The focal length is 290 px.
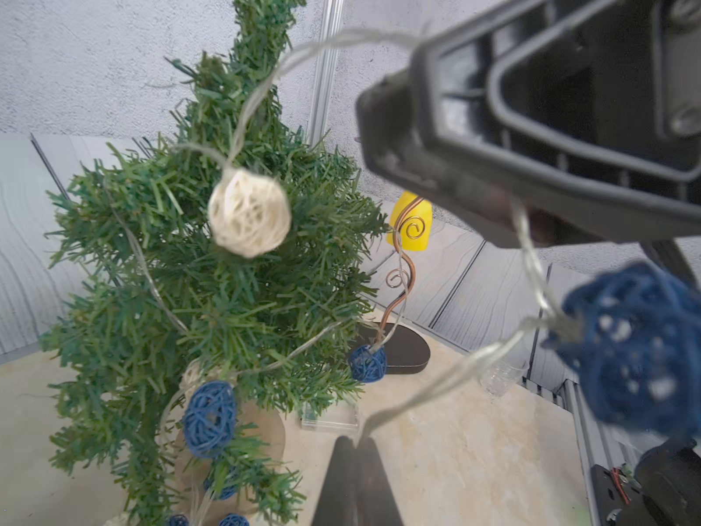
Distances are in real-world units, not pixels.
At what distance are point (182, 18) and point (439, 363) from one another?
678mm

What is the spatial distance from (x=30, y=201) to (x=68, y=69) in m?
0.156

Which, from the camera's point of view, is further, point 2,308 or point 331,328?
point 2,308

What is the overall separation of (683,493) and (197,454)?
45.5 centimetres

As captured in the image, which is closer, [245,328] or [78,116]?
[245,328]

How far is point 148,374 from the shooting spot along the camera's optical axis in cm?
16.4

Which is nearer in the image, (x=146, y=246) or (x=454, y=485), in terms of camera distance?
(x=146, y=246)

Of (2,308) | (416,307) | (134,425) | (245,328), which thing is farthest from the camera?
(416,307)

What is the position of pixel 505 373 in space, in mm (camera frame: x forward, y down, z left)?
(557, 199, -295)

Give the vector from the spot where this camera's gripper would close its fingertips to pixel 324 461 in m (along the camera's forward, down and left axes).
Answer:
(0.254, 0.172, 0.030)

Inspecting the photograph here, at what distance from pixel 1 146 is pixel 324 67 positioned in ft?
1.890

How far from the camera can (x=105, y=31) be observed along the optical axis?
380 mm

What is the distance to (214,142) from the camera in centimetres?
16.5

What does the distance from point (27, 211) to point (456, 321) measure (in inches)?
30.33

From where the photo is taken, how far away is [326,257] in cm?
16.0

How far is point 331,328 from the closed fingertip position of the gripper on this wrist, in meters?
0.084

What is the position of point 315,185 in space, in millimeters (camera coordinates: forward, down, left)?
(189, -45, 22)

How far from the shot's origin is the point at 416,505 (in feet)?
1.085

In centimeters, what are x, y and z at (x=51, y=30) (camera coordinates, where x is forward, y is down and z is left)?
(34.2, -24.4, 33.8)

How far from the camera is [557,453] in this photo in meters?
0.451

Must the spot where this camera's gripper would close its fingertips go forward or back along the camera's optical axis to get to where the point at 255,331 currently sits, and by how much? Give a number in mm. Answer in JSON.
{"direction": "forward", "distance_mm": 57}

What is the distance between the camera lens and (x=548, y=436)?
1.564 feet

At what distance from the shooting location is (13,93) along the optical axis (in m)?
0.333

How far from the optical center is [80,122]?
1.274 ft

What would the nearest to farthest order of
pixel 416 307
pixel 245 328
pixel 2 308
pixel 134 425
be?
pixel 245 328
pixel 134 425
pixel 2 308
pixel 416 307

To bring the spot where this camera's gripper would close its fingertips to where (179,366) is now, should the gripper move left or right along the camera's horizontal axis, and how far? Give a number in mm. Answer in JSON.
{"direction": "left", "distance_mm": 99}

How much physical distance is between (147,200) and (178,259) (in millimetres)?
31
